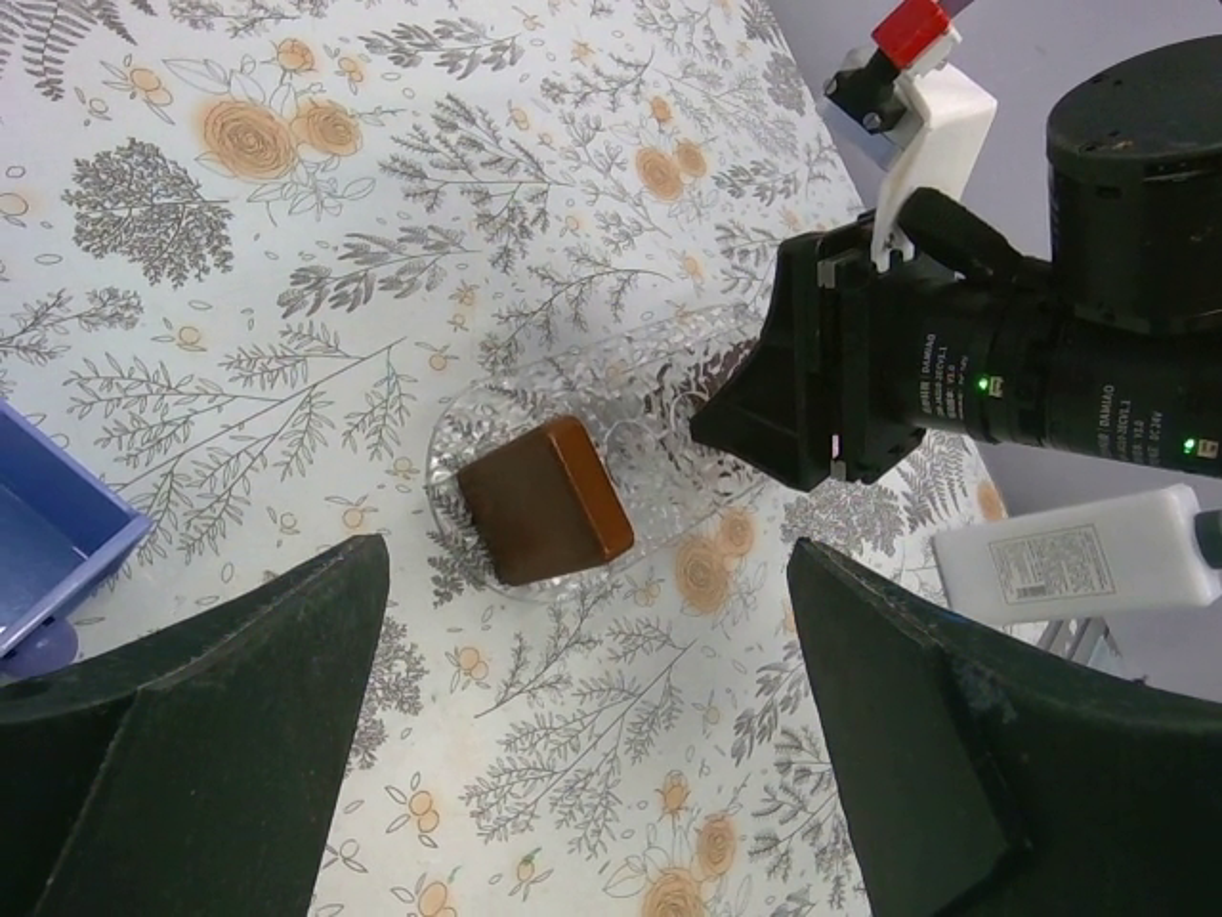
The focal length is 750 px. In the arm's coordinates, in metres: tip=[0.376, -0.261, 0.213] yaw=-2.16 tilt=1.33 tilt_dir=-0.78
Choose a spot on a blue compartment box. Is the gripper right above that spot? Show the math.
Blue compartment box: pixel (69, 533)
Spot straight below the gripper: (301, 657)
Gap right in the picture: about -0.084 m
Gap up in the picture: about 0.032 m
Picture right, in the arm's axes = (cos(yaw), sin(yaw)) = (cos(-2.16), sin(-2.16)) = (-0.556, -0.831)
Picture up, in the arm's axes = (-sin(yaw), cos(yaw)) = (0.831, -0.556)
Move = gap right * picture right + gap up * picture up = -0.084 * (-0.556, -0.831) + 0.032 * (0.831, -0.556) = (0.073, 0.052) m
Target = tip + move = (0.376, -0.261) + (0.073, 0.052) = (0.449, -0.209) m
Length of the move = sqrt(0.073^2 + 0.052^2) = 0.090 m
Lined up (within 0.02 m)? 0.090 >= 0.02, so no
